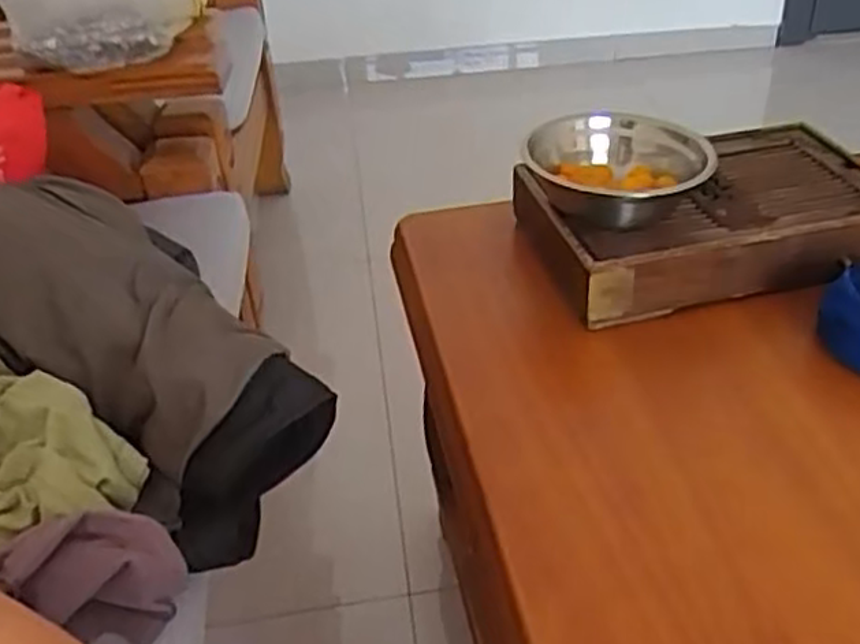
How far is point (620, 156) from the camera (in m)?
0.750
